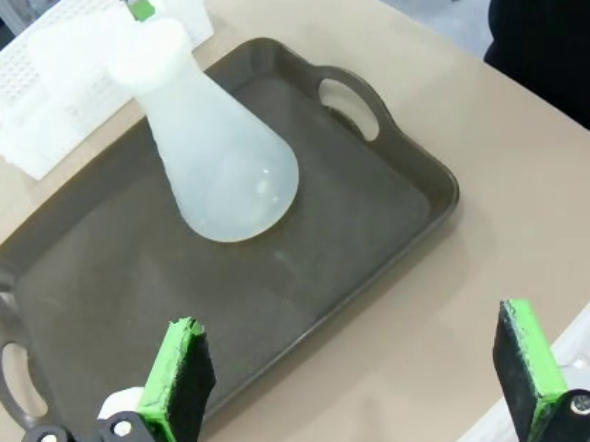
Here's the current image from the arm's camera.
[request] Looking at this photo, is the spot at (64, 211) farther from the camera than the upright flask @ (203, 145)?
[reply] yes
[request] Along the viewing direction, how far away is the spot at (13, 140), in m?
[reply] 0.476 m
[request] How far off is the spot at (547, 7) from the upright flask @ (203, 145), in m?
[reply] 0.322 m
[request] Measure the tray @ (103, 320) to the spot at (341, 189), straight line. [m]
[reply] 0.234 m
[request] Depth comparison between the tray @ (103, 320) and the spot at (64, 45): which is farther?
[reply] the spot at (64, 45)
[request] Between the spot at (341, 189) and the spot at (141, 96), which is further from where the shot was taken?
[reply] the spot at (341, 189)
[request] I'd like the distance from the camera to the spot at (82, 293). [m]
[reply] 0.442 m
